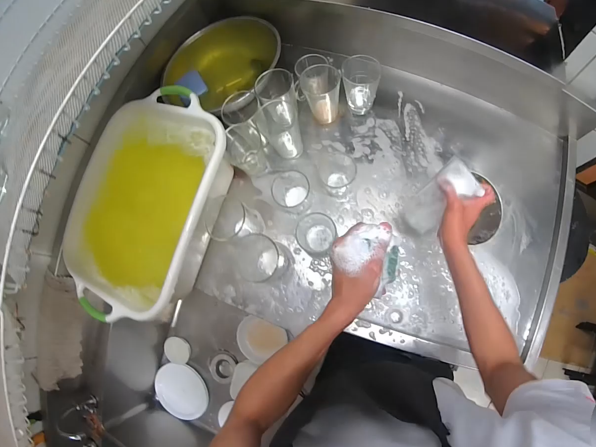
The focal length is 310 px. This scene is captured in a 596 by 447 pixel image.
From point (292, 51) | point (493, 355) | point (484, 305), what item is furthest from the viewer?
point (292, 51)

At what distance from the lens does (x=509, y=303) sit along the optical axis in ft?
1.87

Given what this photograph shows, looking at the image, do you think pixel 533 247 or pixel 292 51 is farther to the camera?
pixel 292 51

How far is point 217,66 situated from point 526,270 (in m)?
0.99

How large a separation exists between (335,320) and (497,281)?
0.47 m

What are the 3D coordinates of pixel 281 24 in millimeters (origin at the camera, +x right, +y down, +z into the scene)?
(-85, -674, 877)

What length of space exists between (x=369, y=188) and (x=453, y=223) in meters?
0.26

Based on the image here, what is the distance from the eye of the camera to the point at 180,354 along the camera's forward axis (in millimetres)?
1012

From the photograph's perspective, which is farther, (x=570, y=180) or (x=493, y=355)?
(x=570, y=180)

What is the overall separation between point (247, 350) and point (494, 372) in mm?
811

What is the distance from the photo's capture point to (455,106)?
685 millimetres

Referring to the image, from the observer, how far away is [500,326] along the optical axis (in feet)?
1.25

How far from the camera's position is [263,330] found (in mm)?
949

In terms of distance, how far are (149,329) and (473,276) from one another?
1083mm

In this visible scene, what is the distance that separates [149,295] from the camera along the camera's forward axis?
0.55 meters

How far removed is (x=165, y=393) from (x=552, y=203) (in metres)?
1.47

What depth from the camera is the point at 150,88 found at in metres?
0.71

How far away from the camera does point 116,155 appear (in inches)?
23.50

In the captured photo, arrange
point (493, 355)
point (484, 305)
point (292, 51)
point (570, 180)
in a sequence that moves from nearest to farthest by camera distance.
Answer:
1. point (493, 355)
2. point (484, 305)
3. point (570, 180)
4. point (292, 51)

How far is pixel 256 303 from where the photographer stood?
2.206 feet

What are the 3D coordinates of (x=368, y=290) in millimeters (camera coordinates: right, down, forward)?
(82, 79, 346)

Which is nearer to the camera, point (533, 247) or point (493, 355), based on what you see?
point (493, 355)

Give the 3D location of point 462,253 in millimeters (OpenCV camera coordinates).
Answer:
(264, 47, 440)
